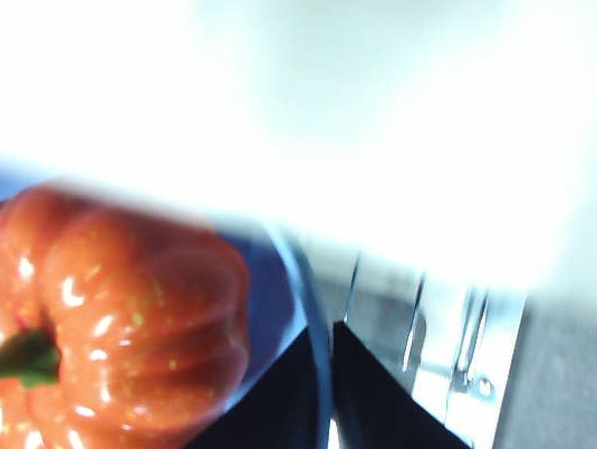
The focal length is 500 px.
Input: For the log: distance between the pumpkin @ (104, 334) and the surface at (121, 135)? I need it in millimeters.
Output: 128
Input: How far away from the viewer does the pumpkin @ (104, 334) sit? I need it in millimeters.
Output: 87
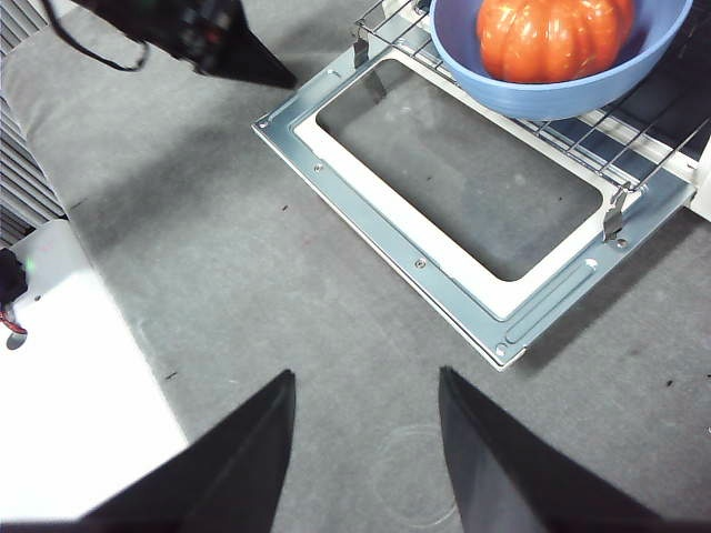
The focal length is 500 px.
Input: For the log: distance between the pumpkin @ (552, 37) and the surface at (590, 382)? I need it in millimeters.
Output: 198
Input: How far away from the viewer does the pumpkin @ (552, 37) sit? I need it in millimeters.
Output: 266
